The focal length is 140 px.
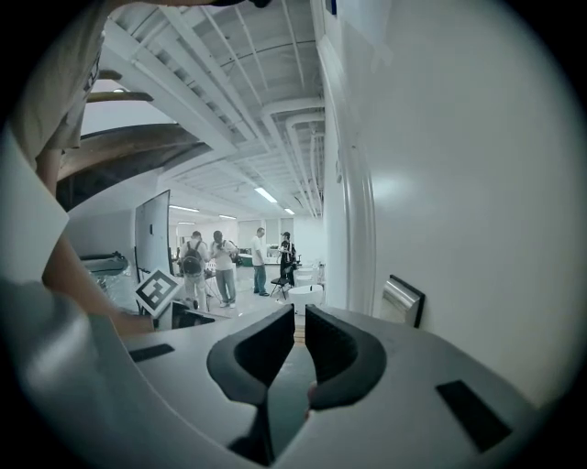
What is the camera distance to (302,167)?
6.077 ft

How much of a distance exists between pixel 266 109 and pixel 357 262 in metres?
1.254

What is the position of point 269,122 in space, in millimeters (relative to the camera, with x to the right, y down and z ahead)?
(-237, -987, 995)

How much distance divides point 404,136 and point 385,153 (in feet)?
0.164

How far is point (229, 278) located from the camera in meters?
2.760

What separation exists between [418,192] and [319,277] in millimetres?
3760

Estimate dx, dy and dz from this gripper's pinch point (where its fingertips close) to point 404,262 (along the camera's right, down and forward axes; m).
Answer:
(0.125, -0.023, 0.021)

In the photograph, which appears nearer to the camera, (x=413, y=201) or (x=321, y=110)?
(x=413, y=201)

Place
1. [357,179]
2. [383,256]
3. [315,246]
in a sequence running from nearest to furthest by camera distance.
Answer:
1. [383,256]
2. [357,179]
3. [315,246]

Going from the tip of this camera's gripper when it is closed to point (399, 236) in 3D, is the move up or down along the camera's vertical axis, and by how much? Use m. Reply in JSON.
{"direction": "up", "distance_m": 0.051}

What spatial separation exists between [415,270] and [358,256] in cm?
15.9

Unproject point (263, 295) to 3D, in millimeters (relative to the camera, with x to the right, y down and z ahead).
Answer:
(-833, 1538, 3306)

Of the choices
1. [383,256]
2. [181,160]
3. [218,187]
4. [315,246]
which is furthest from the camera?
[315,246]

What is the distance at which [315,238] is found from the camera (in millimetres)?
4204

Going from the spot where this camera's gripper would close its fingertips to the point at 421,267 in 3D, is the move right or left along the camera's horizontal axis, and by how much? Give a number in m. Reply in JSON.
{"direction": "right", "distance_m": 0.119}

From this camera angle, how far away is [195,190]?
2891 millimetres

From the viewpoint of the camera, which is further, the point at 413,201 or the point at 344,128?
the point at 344,128

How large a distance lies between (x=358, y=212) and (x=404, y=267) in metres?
0.156

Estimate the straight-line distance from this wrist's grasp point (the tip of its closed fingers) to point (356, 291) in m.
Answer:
0.221

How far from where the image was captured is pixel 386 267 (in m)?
0.171

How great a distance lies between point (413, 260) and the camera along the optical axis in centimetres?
11.1

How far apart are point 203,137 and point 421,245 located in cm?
190.8

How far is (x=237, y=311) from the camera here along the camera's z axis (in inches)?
100.68

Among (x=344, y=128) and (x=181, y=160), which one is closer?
(x=344, y=128)

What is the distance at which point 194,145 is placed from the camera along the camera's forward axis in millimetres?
1437

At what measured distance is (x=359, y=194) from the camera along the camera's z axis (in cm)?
25.4

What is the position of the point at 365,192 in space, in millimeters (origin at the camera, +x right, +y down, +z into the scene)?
(127, -78, 233)
